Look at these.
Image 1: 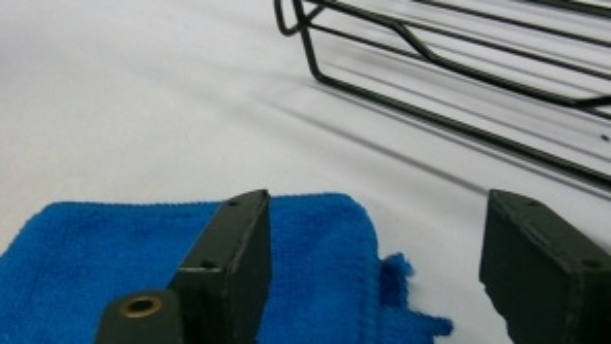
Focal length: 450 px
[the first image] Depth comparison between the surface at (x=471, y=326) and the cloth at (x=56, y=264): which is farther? the cloth at (x=56, y=264)
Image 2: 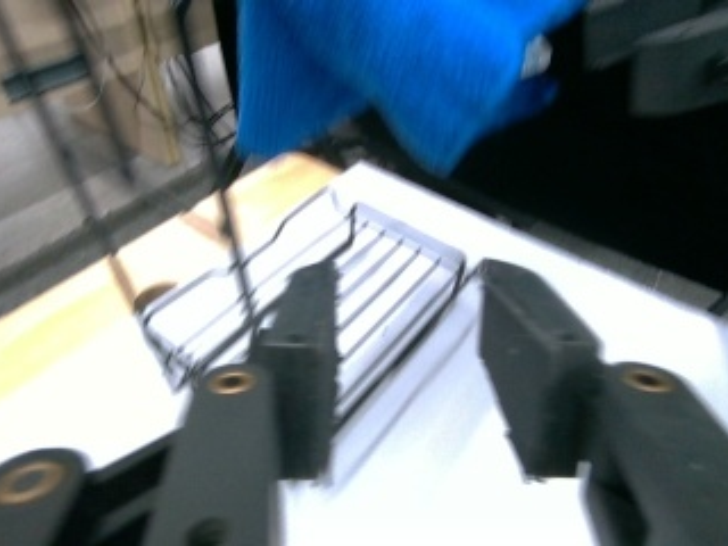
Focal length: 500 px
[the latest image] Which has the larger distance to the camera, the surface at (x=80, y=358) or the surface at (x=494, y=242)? the surface at (x=494, y=242)
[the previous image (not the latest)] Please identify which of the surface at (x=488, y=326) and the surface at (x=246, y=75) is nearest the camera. the surface at (x=488, y=326)
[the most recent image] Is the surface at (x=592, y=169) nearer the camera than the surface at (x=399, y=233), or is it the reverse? the surface at (x=399, y=233)
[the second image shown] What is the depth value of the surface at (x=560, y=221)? 129.9 centimetres
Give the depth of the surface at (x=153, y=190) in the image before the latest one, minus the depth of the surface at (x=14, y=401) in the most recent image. -11.9 centimetres
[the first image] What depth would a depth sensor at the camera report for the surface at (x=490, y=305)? 14.0 centimetres
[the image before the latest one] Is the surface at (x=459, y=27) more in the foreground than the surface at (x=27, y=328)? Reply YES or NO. NO
